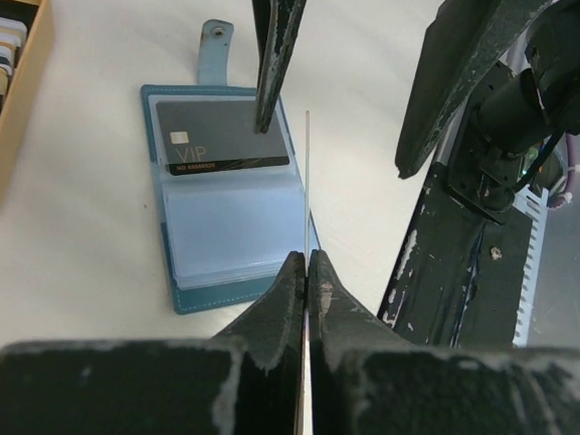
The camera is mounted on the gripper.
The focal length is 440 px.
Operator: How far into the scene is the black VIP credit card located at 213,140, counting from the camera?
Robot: Approximately 29.5 cm.
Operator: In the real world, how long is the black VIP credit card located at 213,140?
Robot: Approximately 8.4 cm.
